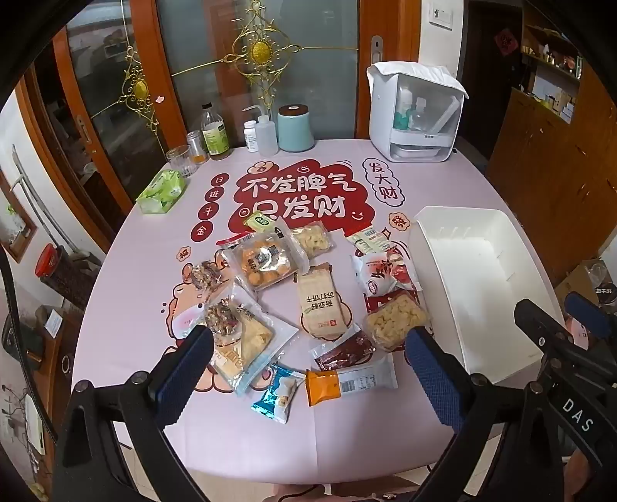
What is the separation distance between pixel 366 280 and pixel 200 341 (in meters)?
0.29

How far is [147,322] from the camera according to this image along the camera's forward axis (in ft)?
1.21

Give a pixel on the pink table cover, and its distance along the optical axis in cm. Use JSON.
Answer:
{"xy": [154, 239], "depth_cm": 49.8}

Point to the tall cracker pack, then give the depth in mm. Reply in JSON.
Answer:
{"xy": [319, 302], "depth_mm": 369}

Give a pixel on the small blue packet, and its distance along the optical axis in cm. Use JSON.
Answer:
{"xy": [280, 393], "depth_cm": 28.4}

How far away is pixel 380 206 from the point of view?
516mm

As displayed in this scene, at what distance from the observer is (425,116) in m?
0.52

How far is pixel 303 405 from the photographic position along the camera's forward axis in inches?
11.39

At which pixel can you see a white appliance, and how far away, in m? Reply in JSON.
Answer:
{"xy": [414, 115], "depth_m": 0.522}

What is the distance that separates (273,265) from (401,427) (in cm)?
32.2

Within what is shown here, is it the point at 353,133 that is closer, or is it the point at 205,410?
the point at 205,410

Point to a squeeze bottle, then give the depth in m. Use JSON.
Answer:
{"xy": [265, 133], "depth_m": 0.623}

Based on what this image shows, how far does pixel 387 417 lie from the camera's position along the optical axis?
0.880ft

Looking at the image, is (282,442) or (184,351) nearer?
(184,351)

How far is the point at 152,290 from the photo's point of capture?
0.41 m

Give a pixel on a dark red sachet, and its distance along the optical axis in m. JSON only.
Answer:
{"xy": [343, 353], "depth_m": 0.321}

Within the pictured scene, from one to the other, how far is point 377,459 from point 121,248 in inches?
28.16

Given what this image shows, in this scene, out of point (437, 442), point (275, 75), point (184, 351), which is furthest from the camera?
point (275, 75)

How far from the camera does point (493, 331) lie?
1.040 feet

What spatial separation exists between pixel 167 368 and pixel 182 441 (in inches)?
12.76

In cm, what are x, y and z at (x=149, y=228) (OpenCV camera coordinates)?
(-41.5, -8.7, 52.3)

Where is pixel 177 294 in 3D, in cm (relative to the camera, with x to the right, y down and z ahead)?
(-24.9, 6.2, 40.5)

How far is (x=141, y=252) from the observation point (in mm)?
474
